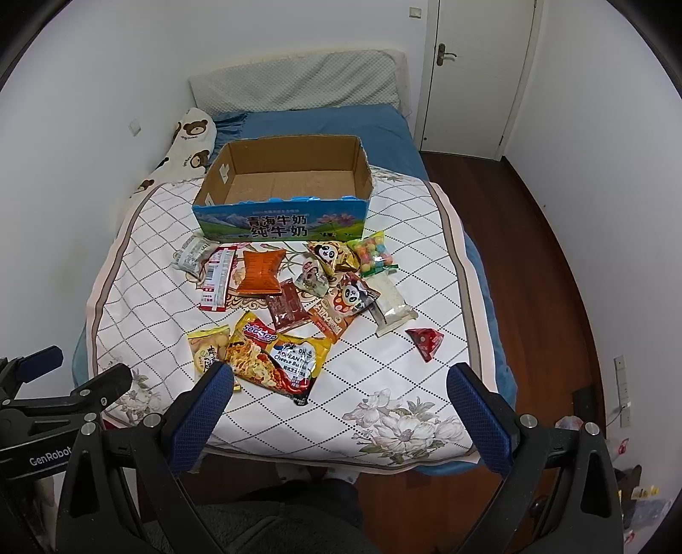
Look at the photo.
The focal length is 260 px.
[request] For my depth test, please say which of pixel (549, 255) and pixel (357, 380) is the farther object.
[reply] Pixel (549, 255)
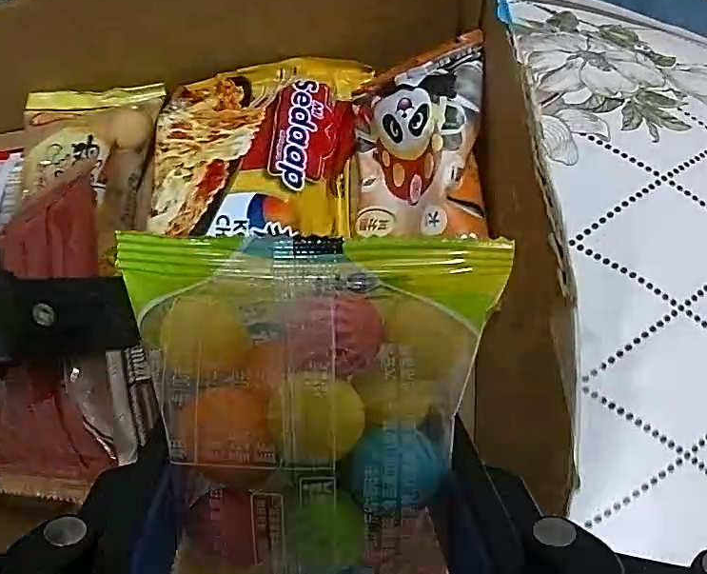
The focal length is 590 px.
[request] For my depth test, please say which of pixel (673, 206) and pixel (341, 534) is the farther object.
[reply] Pixel (673, 206)
